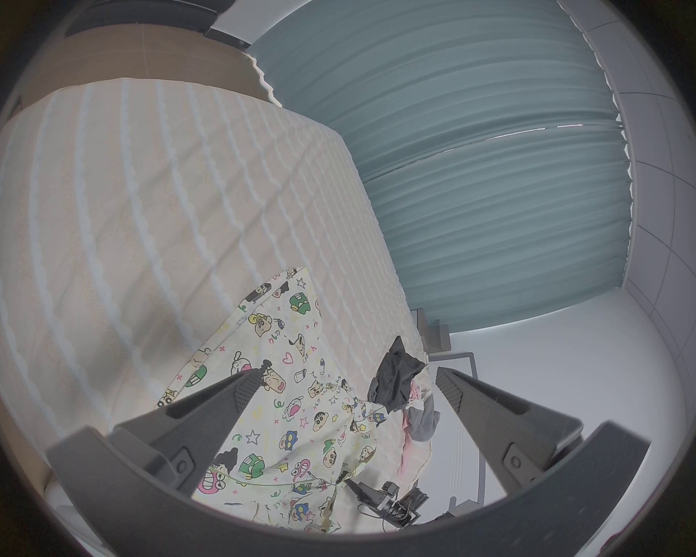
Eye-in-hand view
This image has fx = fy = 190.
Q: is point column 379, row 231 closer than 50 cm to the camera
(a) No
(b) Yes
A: (a) No
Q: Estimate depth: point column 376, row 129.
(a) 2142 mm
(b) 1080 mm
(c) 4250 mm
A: (b) 1080 mm
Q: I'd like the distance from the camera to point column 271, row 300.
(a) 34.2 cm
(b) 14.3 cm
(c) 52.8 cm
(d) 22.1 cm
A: (a) 34.2 cm
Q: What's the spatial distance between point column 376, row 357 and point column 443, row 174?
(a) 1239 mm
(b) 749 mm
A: (a) 1239 mm
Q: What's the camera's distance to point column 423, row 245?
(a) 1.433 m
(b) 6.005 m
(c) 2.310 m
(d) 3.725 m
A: (a) 1.433 m
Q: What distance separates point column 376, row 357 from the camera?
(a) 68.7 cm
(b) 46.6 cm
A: (a) 68.7 cm
